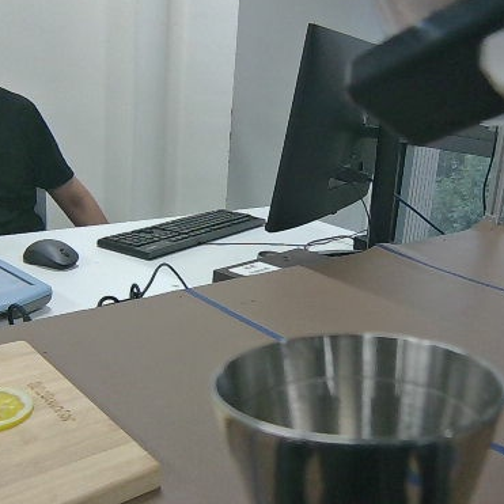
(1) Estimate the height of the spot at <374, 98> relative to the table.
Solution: It's 26.9 cm up.
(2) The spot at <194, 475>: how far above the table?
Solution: Its height is 0.0 cm.
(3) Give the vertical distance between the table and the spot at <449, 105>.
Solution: Its height is 26.9 cm.
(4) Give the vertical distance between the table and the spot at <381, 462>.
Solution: Its height is 16.4 cm.
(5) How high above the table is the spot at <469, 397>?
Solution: Its height is 16.1 cm.
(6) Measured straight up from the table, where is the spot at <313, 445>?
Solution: Its height is 16.5 cm.
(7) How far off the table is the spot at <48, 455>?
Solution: Its height is 1.8 cm.
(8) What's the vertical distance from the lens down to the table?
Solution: It's 27.1 cm up.
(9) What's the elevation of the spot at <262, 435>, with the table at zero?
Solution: It's 16.2 cm up.
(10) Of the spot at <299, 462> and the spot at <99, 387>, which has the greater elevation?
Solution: The spot at <299, 462> is higher.
